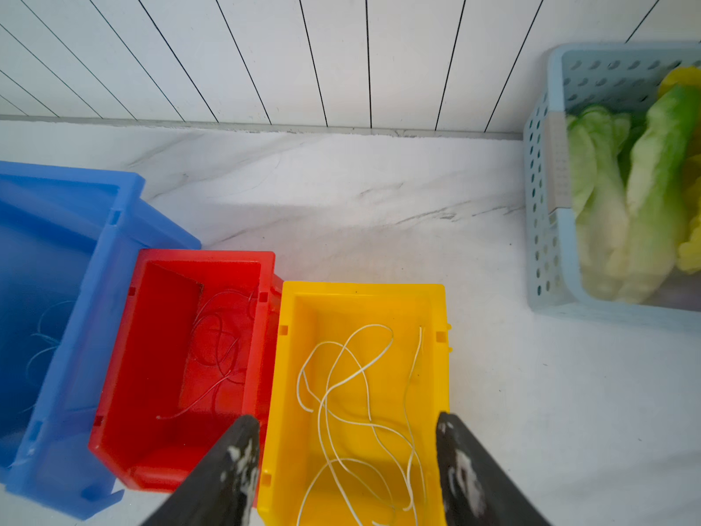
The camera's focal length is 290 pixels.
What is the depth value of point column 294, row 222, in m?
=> 0.325 metres
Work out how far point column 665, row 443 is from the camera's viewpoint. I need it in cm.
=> 23.6 centimetres
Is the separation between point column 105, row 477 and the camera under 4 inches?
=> no
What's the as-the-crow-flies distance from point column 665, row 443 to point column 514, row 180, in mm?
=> 240 millimetres
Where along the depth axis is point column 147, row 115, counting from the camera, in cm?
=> 41.1 centimetres
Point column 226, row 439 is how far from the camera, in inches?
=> 3.1 inches
